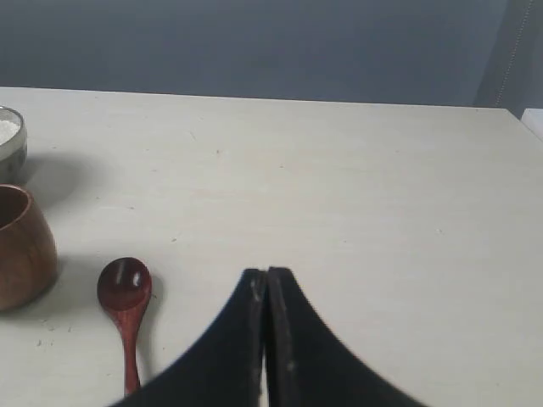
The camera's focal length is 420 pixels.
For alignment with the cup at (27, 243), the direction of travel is left.
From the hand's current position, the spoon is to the left.
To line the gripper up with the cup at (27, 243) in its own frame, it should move 171 mm to the left and 72 mm down.
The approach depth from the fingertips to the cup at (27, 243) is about 169 mm.
